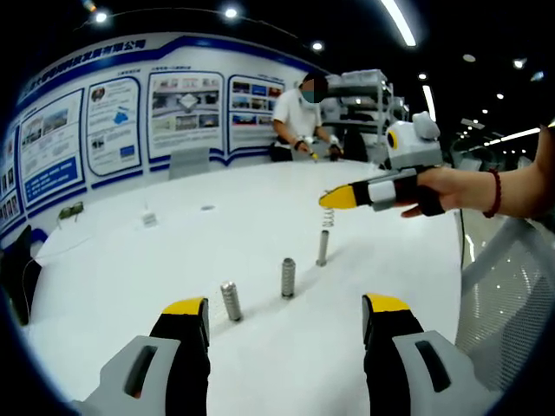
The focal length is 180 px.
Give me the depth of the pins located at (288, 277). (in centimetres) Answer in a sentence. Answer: It's 20 centimetres away.
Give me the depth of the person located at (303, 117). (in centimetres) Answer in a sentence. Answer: It's 148 centimetres away.
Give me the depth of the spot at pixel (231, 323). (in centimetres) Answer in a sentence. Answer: It's 17 centimetres away.
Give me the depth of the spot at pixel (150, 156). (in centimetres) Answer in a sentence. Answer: It's 158 centimetres away.
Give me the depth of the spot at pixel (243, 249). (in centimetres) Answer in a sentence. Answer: It's 32 centimetres away.
